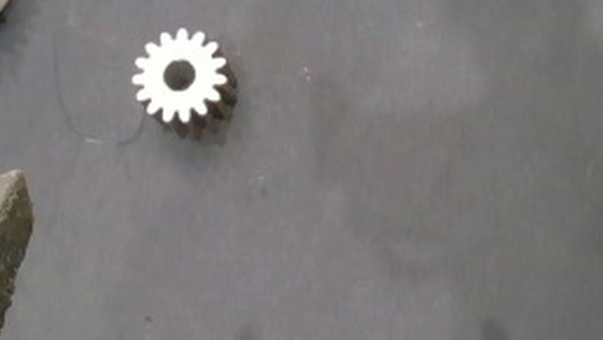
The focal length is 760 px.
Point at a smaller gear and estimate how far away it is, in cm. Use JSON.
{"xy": [187, 87], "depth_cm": 33.7}
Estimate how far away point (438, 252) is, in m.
0.32
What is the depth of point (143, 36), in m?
0.36
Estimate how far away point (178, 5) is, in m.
0.36
